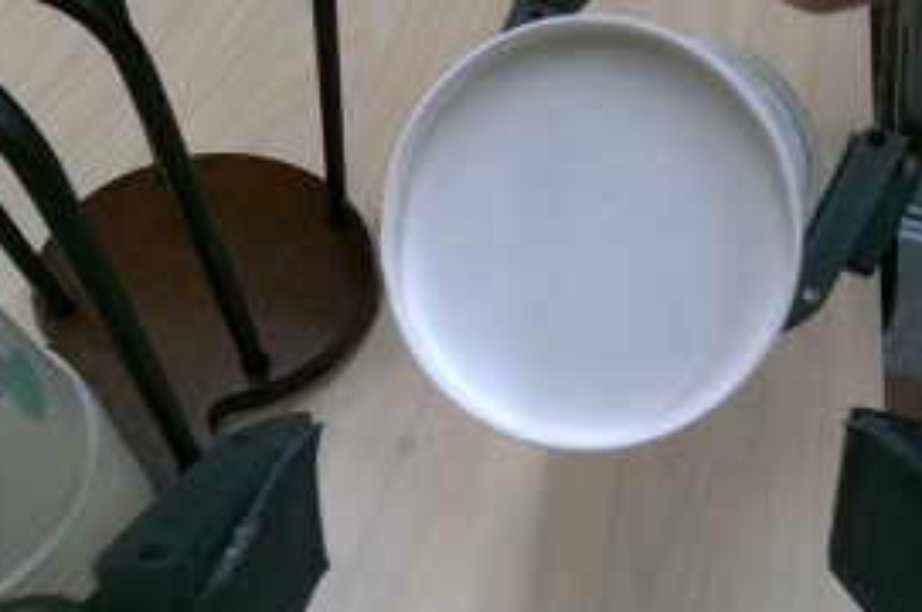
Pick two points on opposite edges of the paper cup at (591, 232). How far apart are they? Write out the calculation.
Actual span ≈ 5.2 cm
Opposite edges: (391, 183), (793, 283)
Span in the image = √((793 - 391)² + (283 - 183)²) = 414 px
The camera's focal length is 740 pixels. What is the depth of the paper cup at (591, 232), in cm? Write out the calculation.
Distance from the camera = focal length · actual span / span in the image = 740 · 5.2 / 414 = 9.3 cm
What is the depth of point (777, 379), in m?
0.253
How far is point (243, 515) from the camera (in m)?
0.076
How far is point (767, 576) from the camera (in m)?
0.214
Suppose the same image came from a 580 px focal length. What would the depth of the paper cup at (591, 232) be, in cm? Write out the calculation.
Distance from the camera = focal length · actual span / span in the image = 580 · 5.2 / 414 = 7.3 cm
